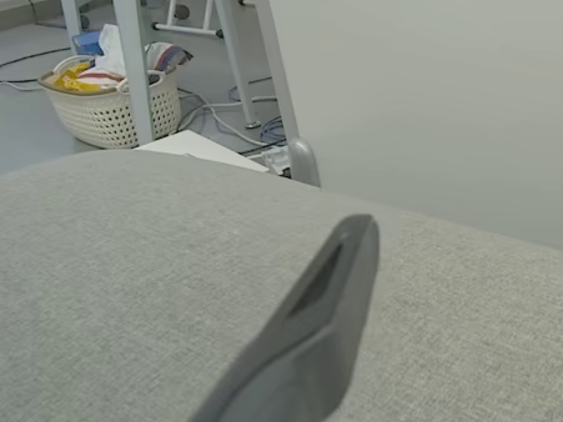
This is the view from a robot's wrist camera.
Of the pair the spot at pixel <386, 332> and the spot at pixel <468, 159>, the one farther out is the spot at pixel <468, 159>.
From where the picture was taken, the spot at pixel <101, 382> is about 29.8 centimetres away.
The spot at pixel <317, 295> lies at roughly 9.6 centimetres from the camera.
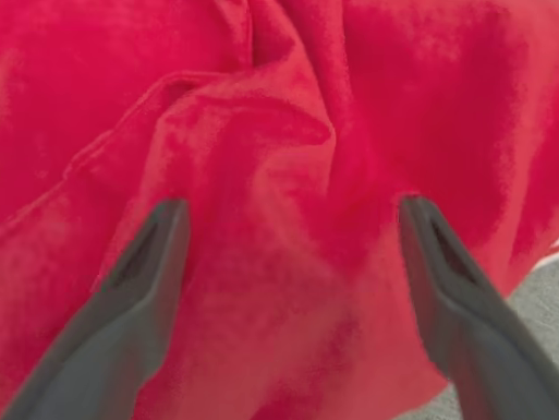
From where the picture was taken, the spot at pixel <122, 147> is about 12.9 centimetres away.
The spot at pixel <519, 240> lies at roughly 14.0 centimetres from the camera.
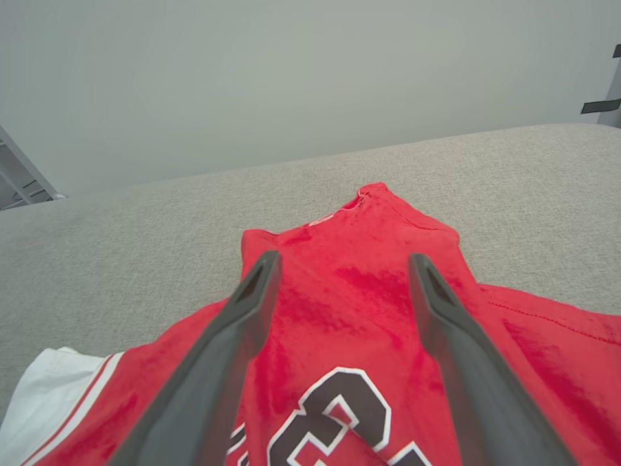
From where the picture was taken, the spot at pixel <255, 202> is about 34.7 centimetres away.
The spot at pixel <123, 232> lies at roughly 35.3 centimetres from the camera.
